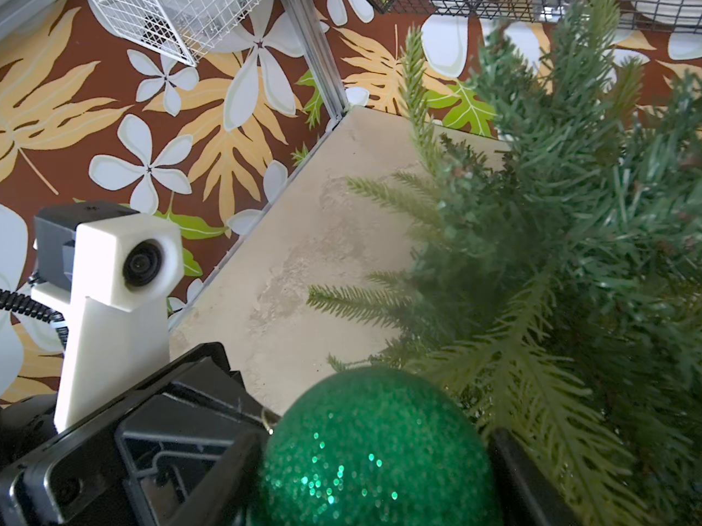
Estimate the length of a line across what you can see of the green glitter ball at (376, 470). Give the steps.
Actual size ≈ 4.8 cm
Edges: (260, 470), (491, 470)
Apparent size = 491 - 260 = 231 px
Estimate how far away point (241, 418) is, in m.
0.15
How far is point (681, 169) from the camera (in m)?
0.13
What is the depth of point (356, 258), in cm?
58.4
